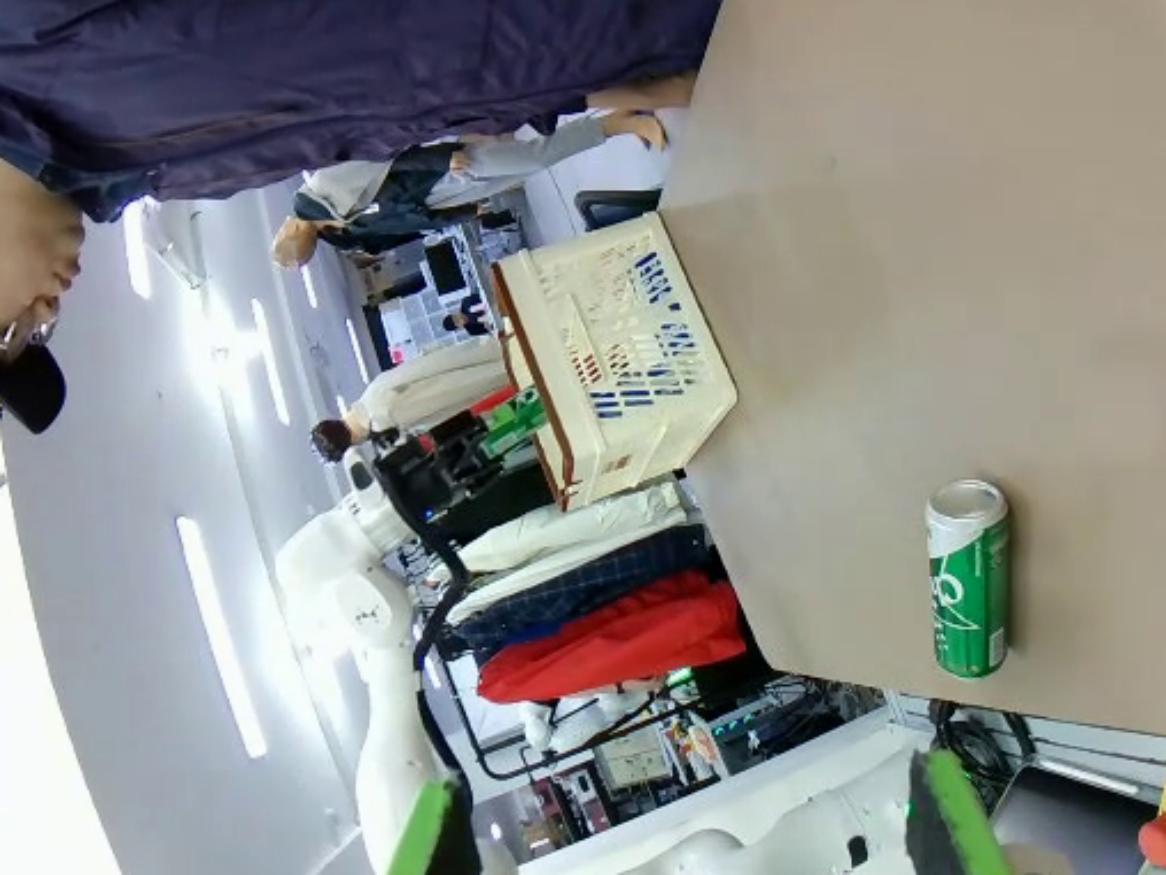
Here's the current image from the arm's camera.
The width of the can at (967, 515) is 0.05 meters.
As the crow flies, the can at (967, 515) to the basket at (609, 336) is 0.52 meters.
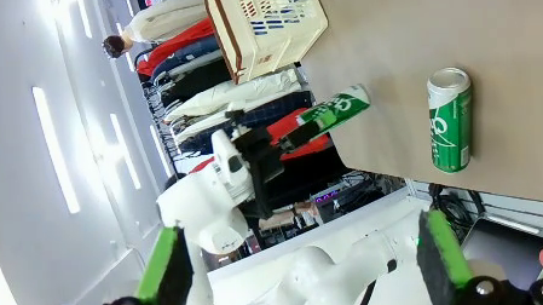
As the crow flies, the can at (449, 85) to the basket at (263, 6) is 0.49 meters.
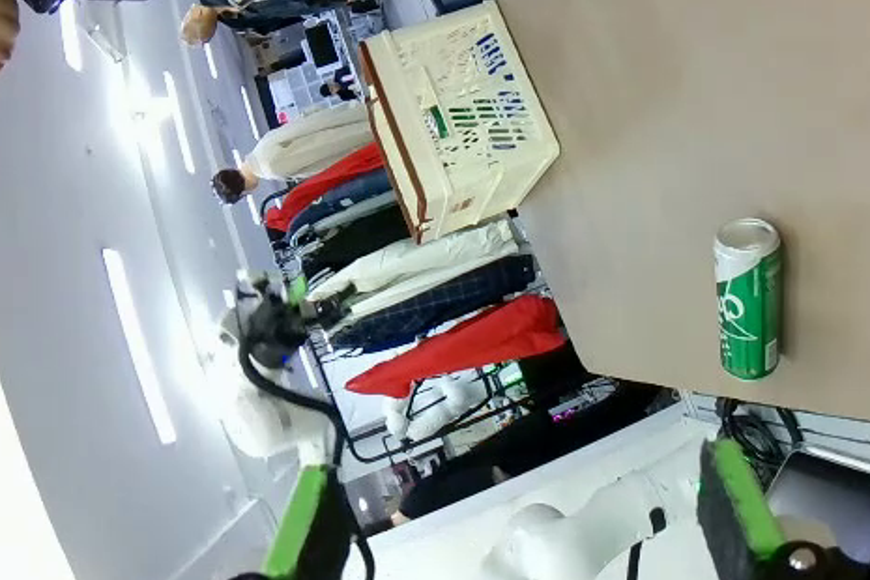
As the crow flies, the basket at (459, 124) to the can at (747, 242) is 0.48 meters.
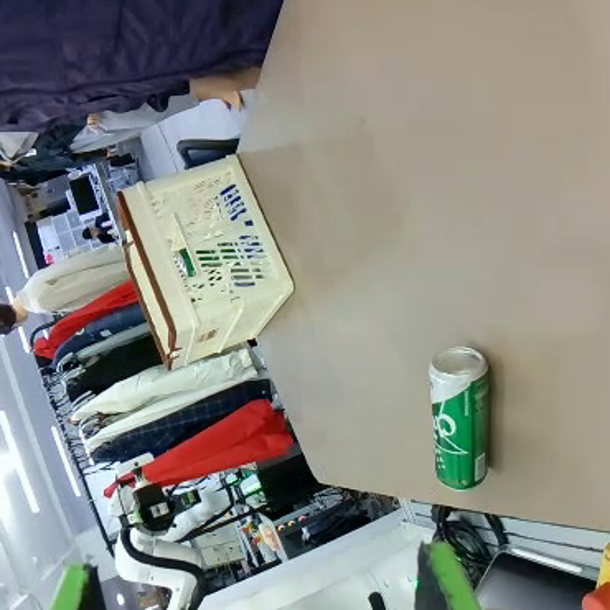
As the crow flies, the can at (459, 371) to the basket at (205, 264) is 0.48 meters.
